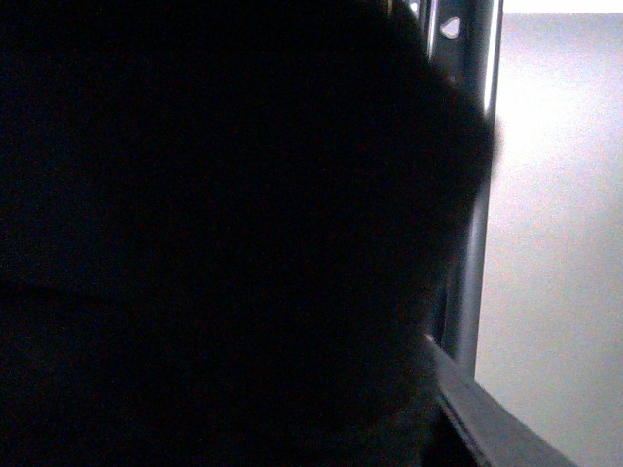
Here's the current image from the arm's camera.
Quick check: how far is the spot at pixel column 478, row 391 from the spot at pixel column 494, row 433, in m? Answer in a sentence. The distance separating the spot at pixel column 478, row 391 and the spot at pixel column 494, row 433 is roughly 0.009 meters.
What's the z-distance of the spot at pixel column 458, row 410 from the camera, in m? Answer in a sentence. Looking through the camera, the spot at pixel column 458, row 410 is about 0.067 meters away.
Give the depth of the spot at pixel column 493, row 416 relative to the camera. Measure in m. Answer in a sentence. The spot at pixel column 493, row 416 appears at a camera distance of 0.067 meters.
